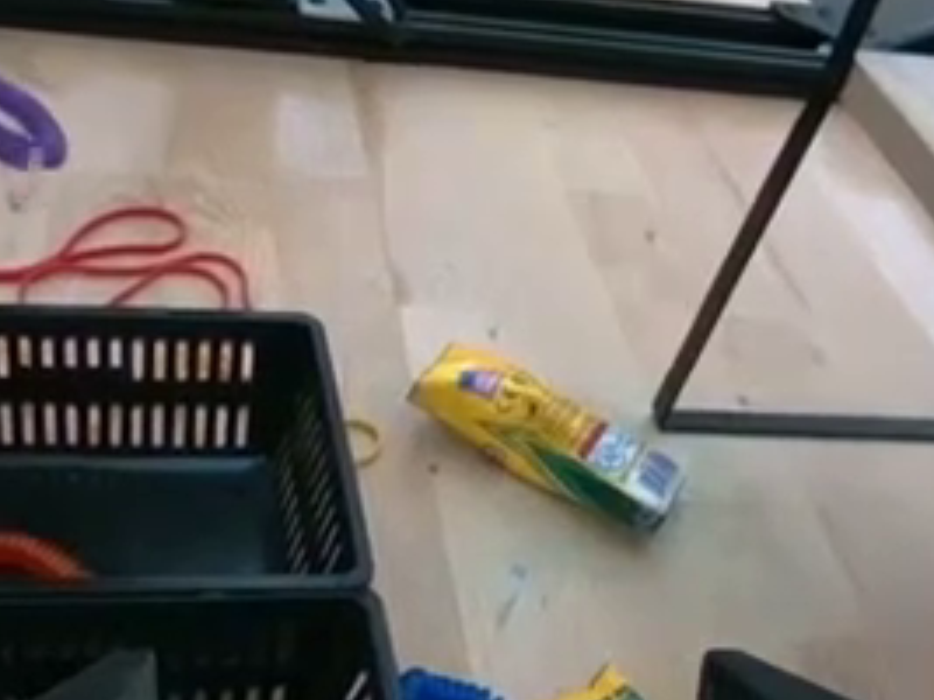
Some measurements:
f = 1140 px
In the camera view, which way is the black basket near (124,432) from the yellow crayon pack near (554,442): left or right?
left
Would the yellow crayon pack be narrow enough for fingers opened to 0.07 meters?
yep
